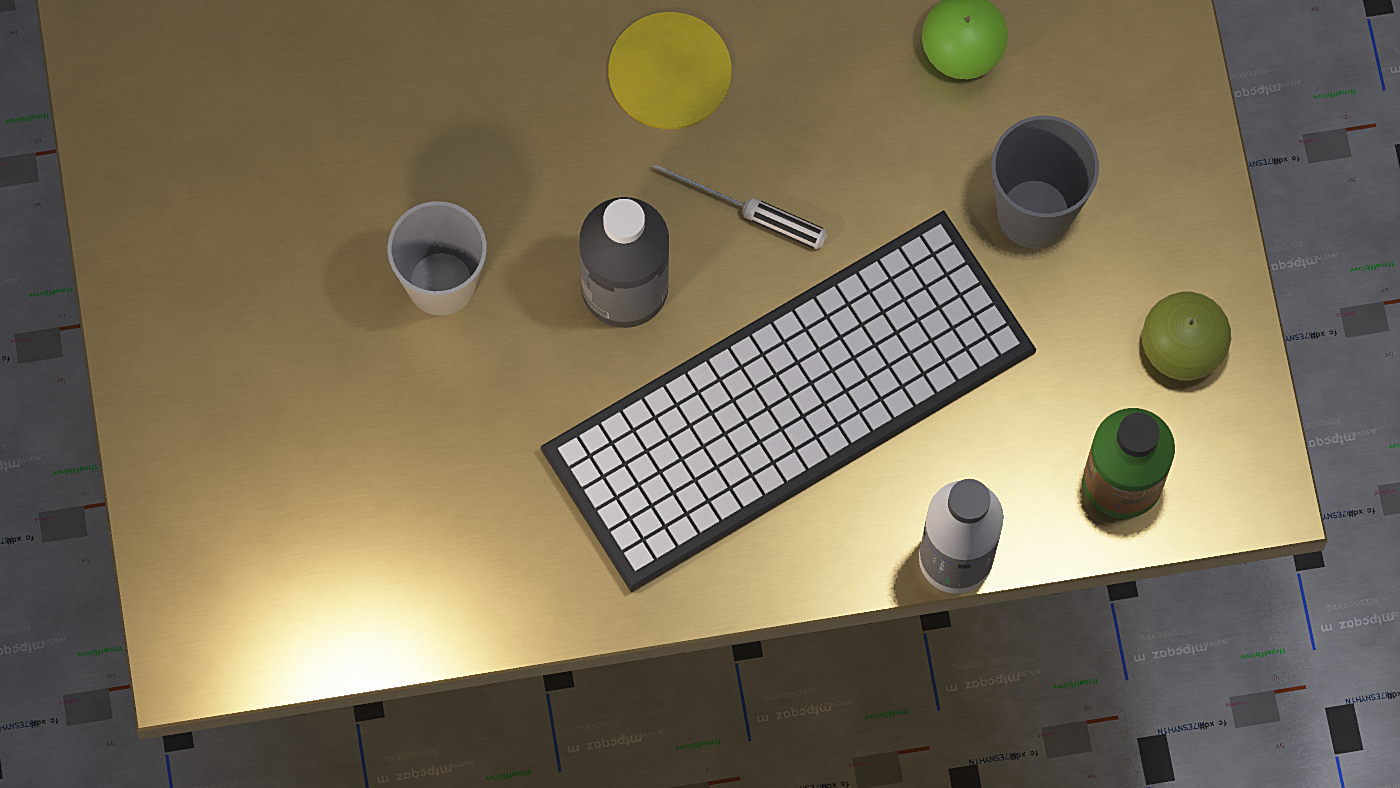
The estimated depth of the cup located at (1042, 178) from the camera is 3.8 m.
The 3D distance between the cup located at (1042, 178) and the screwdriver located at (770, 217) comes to 0.2 m.
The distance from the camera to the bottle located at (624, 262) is 3.7 m.
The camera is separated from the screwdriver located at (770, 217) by 3.8 m.
